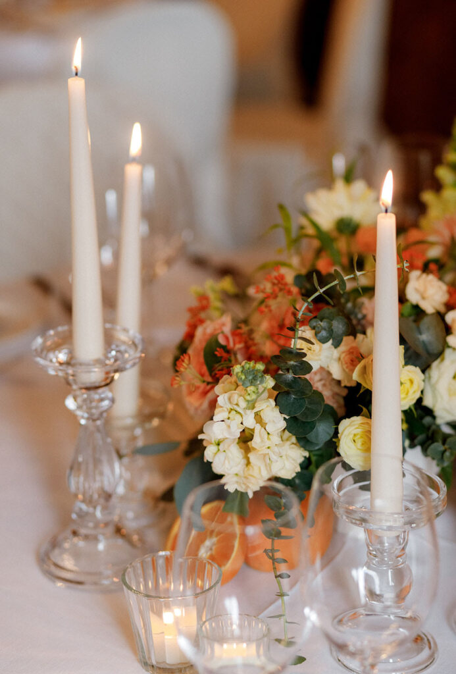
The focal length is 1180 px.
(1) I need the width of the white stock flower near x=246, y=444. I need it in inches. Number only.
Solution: 2.9
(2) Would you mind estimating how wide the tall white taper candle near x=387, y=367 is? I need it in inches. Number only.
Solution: 0.7
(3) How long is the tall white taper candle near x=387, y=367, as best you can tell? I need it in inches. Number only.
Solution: 10.3
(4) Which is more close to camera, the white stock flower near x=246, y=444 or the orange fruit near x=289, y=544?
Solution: orange fruit
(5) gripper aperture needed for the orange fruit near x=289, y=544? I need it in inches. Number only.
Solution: 2.6
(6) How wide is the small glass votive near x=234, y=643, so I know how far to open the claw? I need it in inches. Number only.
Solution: 2.1
